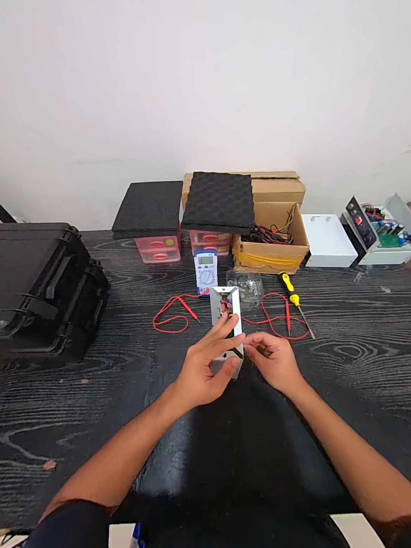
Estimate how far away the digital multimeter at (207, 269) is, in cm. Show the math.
Opposite edges: (199, 250), (204, 295)
True span ≈ 13.8 cm
Apparent span = √((204 - 199)² + (295 - 250)²) = 45 px
Focal length ≈ 200 px
Distance = focal length · true span / apparent span = 200 · 13.8 / 45 = 61.3 cm
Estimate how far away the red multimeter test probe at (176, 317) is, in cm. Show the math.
Opposite edges: (152, 321), (199, 321)
True span ≈ 13.8 cm
Apparent span = 199 - 152 = 47 px
Distance = focal length · true span / apparent span = 200 · 13.8 / 47 = 58.7 cm
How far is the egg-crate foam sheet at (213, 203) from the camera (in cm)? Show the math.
Opposite edges: (183, 213), (254, 213)
True span ≈ 22.2 cm
Apparent span = 254 - 183 = 71 px
Distance = focal length · true span / apparent span = 200 · 22.2 / 71 = 62.5 cm
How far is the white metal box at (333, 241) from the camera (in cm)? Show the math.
Opposite edges: (310, 253), (357, 253)
True span ≈ 16.7 cm
Apparent span = 357 - 310 = 47 px
Distance = focal length · true span / apparent span = 200 · 16.7 / 47 = 71.1 cm
